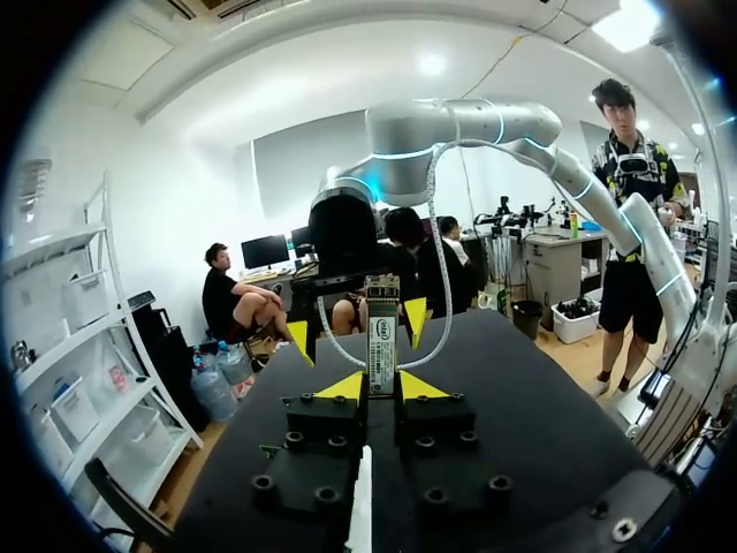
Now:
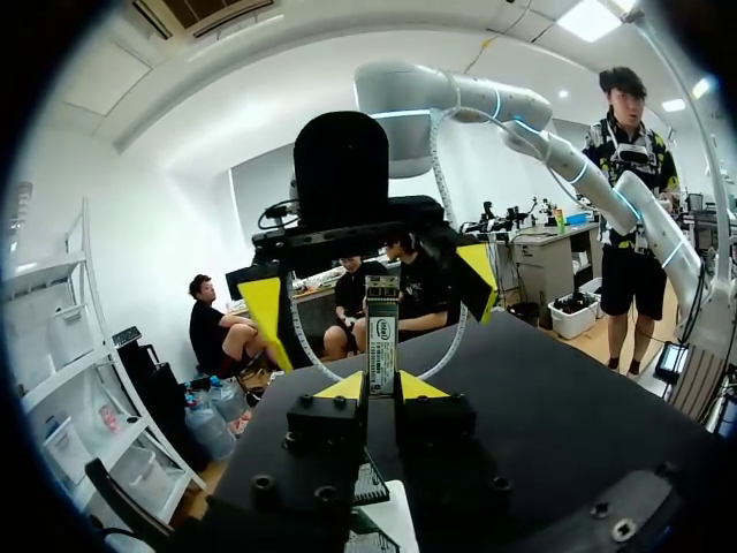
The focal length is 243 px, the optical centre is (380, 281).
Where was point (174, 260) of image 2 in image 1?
[192, 228]
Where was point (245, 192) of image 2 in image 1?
[267, 166]
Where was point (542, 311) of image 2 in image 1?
[545, 312]
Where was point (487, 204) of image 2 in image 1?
[504, 199]
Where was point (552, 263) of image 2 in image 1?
[560, 266]
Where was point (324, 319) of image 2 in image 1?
[334, 294]
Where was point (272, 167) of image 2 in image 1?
[295, 142]
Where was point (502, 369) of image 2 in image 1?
[478, 364]
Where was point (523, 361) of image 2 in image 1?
[499, 360]
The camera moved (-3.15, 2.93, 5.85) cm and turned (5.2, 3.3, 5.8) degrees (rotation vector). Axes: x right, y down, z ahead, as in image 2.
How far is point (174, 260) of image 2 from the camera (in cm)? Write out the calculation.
Same point in image 1: (192, 228)
Lens distortion: too large to triangulate
Estimated depth ≈ 177.3 cm
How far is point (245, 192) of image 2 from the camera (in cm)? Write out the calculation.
Same point in image 1: (267, 166)
Lens distortion: too large to triangulate
Estimated depth ≈ 266.4 cm
